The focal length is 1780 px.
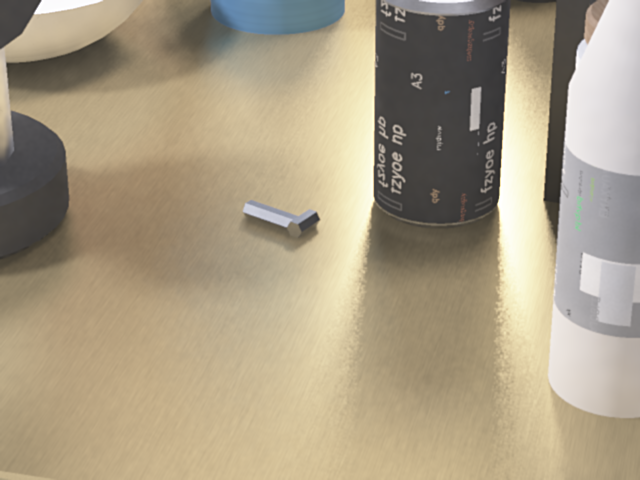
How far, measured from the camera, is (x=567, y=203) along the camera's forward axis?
28.70 inches

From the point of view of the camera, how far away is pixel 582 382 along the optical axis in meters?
0.754

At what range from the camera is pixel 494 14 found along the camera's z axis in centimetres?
85.2

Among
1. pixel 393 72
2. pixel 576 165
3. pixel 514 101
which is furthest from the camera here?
pixel 514 101

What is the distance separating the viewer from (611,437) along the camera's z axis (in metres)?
0.742

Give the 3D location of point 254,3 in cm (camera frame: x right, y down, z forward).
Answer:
(-4.1, -14.9, 111.9)

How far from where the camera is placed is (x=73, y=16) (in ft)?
3.398

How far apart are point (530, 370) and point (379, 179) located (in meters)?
0.161

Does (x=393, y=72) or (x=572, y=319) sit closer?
(x=572, y=319)

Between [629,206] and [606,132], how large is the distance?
3.2 centimetres

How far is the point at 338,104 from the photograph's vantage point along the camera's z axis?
1.034 m

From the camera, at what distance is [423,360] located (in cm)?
79.4

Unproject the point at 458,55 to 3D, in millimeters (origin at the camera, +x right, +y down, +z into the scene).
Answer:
(66, -88, 852)

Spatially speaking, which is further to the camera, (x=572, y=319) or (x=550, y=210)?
(x=550, y=210)

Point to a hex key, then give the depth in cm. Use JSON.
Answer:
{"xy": [282, 218], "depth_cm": 89.7}

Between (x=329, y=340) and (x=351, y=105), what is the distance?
0.256m

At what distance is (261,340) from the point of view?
80.9 centimetres

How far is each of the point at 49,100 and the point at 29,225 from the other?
0.181m
